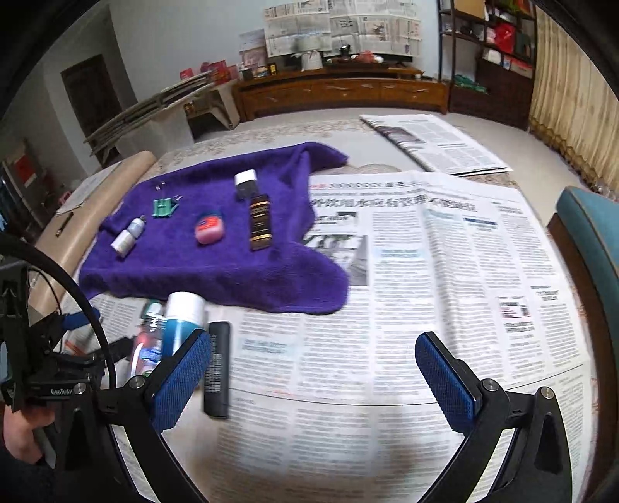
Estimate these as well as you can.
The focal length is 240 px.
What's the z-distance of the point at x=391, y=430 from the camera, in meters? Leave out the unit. 0.127
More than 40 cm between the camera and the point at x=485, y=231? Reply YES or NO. NO
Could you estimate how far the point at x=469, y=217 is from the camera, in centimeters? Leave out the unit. 22.9
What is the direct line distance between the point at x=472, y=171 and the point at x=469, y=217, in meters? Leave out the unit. 0.116
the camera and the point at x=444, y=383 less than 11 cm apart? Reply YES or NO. YES
